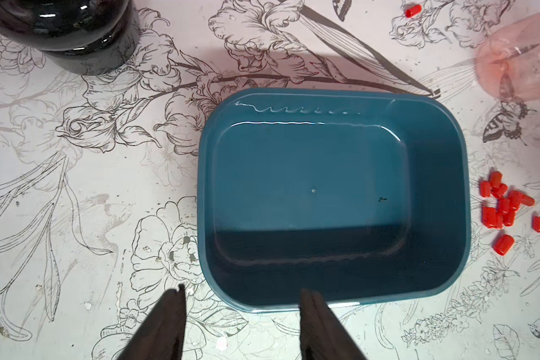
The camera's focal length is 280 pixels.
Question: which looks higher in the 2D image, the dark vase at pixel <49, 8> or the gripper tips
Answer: the dark vase at pixel <49, 8>

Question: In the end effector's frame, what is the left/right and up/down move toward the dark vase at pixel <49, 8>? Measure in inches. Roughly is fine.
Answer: 5 inches to the left / 3 inches up

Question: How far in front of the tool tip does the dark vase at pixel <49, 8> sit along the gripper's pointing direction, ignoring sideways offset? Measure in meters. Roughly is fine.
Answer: 0.13 meters

